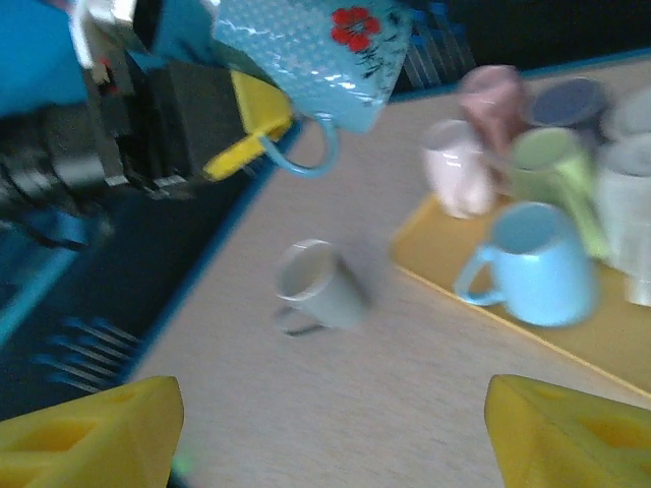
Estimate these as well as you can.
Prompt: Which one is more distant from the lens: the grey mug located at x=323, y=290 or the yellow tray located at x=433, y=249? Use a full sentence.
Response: Depth comparison of the grey mug located at x=323, y=290 and the yellow tray located at x=433, y=249: the farther is the yellow tray.

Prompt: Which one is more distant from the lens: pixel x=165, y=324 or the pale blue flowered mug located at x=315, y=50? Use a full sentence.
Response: Depth comparison of pixel x=165, y=324 and the pale blue flowered mug located at x=315, y=50: the farther is pixel x=165, y=324.

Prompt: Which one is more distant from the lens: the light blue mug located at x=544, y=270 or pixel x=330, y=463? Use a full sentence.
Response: Depth comparison of the light blue mug located at x=544, y=270 and pixel x=330, y=463: the farther is pixel x=330, y=463.

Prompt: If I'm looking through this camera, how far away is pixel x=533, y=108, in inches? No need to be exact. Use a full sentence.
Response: From the lens, pixel x=533, y=108 is about 16 inches away.

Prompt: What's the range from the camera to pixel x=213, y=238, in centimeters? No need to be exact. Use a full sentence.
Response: The camera sees pixel x=213, y=238 at a depth of 86 centimeters.

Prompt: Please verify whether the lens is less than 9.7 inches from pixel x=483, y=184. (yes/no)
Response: No

